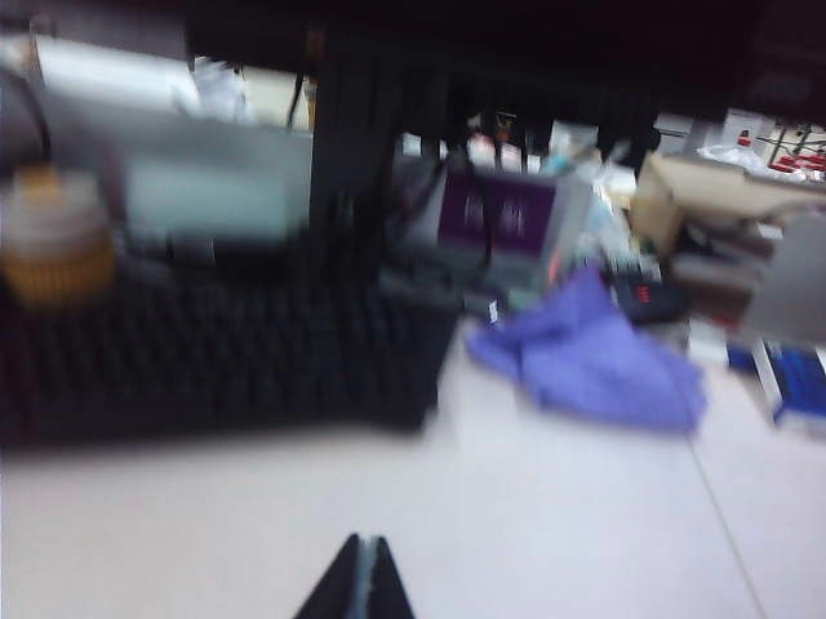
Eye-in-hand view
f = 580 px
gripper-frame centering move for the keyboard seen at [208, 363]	left: 156 mm, down: 169 mm
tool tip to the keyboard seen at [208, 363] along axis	301 mm
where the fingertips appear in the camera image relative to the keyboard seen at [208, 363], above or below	below
